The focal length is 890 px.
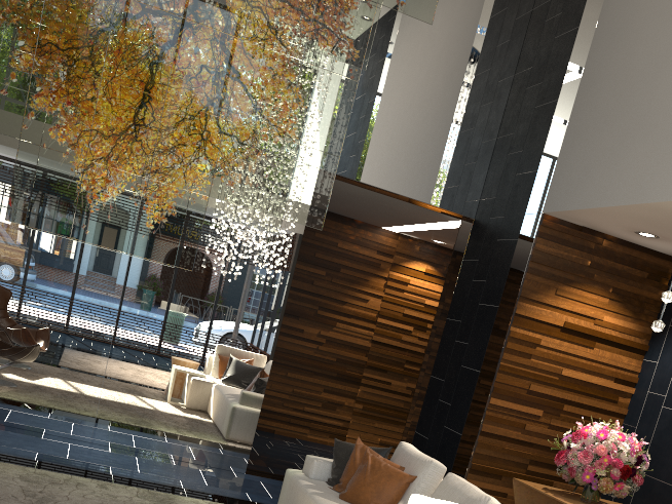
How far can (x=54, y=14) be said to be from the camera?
684 cm

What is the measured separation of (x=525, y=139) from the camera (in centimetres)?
802

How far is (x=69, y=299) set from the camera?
303 inches

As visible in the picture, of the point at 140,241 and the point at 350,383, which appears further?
the point at 350,383

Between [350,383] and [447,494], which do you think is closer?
[447,494]

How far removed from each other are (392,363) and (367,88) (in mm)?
4190

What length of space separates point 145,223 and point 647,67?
12.1ft

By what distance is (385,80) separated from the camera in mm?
8384

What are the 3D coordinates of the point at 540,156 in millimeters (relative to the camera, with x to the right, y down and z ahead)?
(1665, -742, 7617)

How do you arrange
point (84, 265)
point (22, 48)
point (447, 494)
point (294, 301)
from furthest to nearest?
point (294, 301)
point (84, 265)
point (22, 48)
point (447, 494)

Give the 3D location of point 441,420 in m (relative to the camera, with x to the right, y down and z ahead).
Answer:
(0.96, 1.49, 7.95)

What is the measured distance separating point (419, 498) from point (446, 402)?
3.80 m

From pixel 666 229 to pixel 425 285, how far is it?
206 inches

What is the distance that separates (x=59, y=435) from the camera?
25.1 ft

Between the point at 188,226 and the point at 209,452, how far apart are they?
7.11 ft

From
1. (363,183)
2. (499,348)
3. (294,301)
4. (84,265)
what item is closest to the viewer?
(499,348)

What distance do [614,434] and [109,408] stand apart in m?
4.28

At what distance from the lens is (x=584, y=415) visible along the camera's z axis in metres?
7.37

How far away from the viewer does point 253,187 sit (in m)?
7.16

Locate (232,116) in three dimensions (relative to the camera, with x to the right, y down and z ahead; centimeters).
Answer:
(-76, -96, 713)

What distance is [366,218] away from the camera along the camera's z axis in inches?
430

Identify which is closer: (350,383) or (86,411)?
(86,411)

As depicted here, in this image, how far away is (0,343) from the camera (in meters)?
7.56
